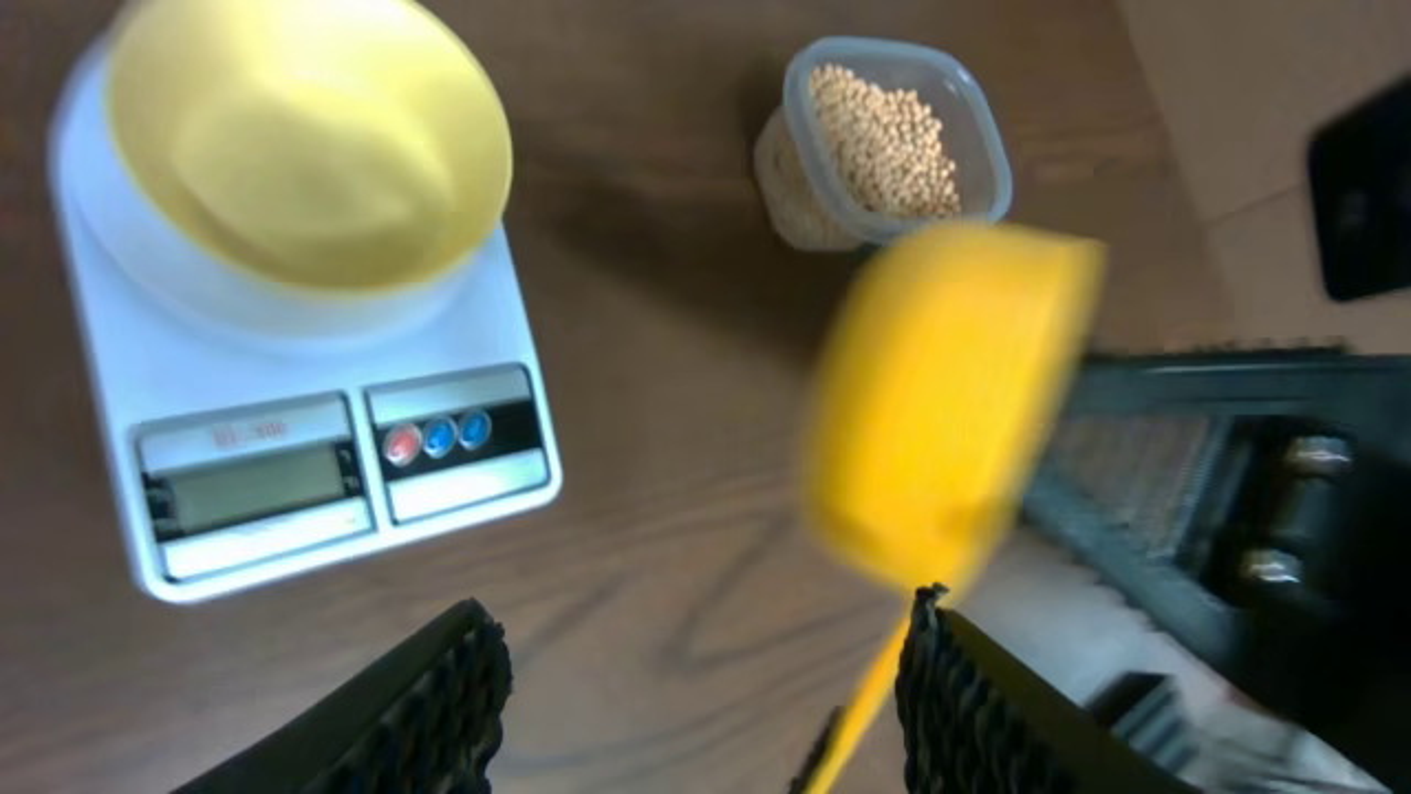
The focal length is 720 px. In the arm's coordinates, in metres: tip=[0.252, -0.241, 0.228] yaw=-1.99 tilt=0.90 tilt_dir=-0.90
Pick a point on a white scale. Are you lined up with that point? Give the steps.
White scale: pixel (325, 440)
Where the gripper would land if lowered straight down: (410, 632)
Offset right in the image: about -0.043 m
Offset up in the image: about 0.069 m
Image right, in the arm's axes = (cos(yaw), sin(yaw)) = (cos(-1.99), sin(-1.99)) = (-0.407, -0.913)
Image up, in the arm's axes = (-sin(yaw), cos(yaw)) = (0.913, -0.407)
Move = offset right * image right + offset up * image up = -0.043 * (-0.407, -0.913) + 0.069 * (0.913, -0.407) = (0.080, 0.011) m
Goal = tip + move = (0.252, -0.241) + (0.080, 0.011) = (0.332, -0.230) m
Length of the move = sqrt(0.080^2 + 0.011^2) = 0.081 m
Lined up (within 0.02 m)? 0.081 >= 0.02, so no
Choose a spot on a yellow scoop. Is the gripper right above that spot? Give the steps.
Yellow scoop: pixel (957, 334)
Where the gripper would land if lowered straight down: (410, 632)
Offset right in the image: about 0.030 m
Offset up in the image: about 0.045 m
Image right, in the arm's axes = (cos(yaw), sin(yaw)) = (cos(-1.99), sin(-1.99)) = (-0.407, -0.913)
Image up, in the arm's axes = (-sin(yaw), cos(yaw)) = (0.913, -0.407)
Move = offset right * image right + offset up * image up = 0.030 * (-0.407, -0.913) + 0.045 * (0.913, -0.407) = (0.029, -0.046) m
Goal = tip + move = (0.252, -0.241) + (0.029, -0.046) = (0.281, -0.287) m
Length of the move = sqrt(0.029^2 + (-0.046)^2) = 0.054 m
Lined up (within 0.02 m)? 0.054 >= 0.02, so no
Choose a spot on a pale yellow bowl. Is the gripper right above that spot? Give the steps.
Pale yellow bowl: pixel (311, 131)
Where the gripper would land if lowered straight down: (410, 632)
Offset right in the image: about -0.067 m
Offset up in the image: about 0.180 m
Image right, in the arm's axes = (cos(yaw), sin(yaw)) = (cos(-1.99), sin(-1.99)) = (-0.407, -0.913)
Image up, in the arm's axes = (-sin(yaw), cos(yaw)) = (0.913, -0.407)
Move = offset right * image right + offset up * image up = -0.067 * (-0.407, -0.913) + 0.180 * (0.913, -0.407) = (0.192, -0.012) m
Goal = tip + move = (0.252, -0.241) + (0.192, -0.012) = (0.444, -0.253) m
Length of the move = sqrt(0.192^2 + (-0.012)^2) = 0.192 m
Lined up (within 0.02 m)? 0.192 >= 0.02, so no
